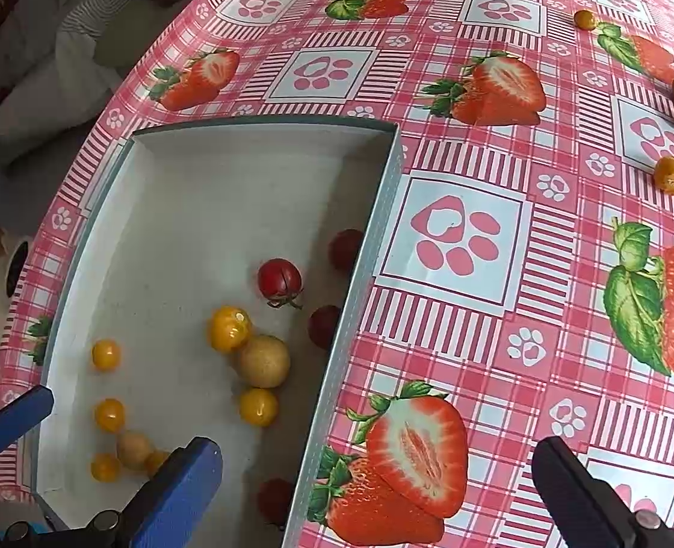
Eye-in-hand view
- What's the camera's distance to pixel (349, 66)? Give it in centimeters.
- It's roughly 25.6 cm from the lens.
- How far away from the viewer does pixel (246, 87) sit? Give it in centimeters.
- 28.1 cm or so.
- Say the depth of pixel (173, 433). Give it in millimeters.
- I'd say 186 mm.
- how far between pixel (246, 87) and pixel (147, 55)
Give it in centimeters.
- It's about 10.3 cm.
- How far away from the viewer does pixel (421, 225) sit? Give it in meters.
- About 0.190 m.
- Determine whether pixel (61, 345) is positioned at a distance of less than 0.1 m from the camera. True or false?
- false
